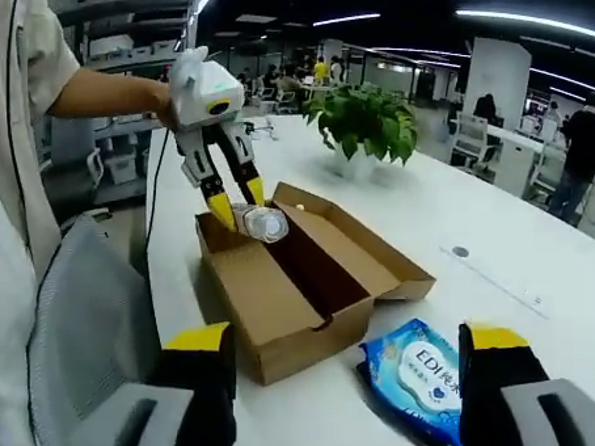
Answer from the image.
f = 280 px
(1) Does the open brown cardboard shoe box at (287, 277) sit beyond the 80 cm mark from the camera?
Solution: nope
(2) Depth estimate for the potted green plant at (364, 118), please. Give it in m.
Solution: 0.732 m
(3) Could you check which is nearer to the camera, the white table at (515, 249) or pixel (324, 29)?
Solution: the white table at (515, 249)
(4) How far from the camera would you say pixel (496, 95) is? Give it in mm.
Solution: 3889 mm
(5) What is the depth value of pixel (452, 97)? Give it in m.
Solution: 4.796 m
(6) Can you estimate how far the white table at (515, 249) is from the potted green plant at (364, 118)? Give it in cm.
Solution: 55.2 cm
